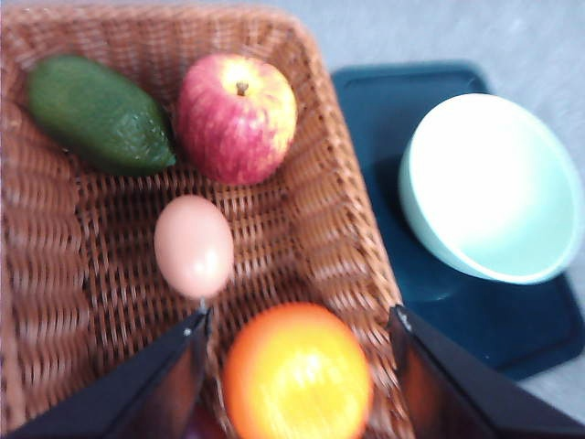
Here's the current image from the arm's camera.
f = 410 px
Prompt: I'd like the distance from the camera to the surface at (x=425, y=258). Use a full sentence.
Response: The z-distance from the camera to the surface at (x=425, y=258) is 32.6 cm.

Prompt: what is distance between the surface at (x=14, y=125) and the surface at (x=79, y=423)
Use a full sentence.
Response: The distance separating the surface at (x=14, y=125) and the surface at (x=79, y=423) is roughly 20.4 cm.

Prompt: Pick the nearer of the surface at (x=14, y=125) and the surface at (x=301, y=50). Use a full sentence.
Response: Depth-wise, of the surface at (x=14, y=125) and the surface at (x=301, y=50), the nearer is the surface at (x=14, y=125).

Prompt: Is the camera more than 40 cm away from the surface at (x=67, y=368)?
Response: No

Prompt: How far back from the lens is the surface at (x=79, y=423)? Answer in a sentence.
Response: The distance between the camera and the surface at (x=79, y=423) comes out to 7.1 cm.

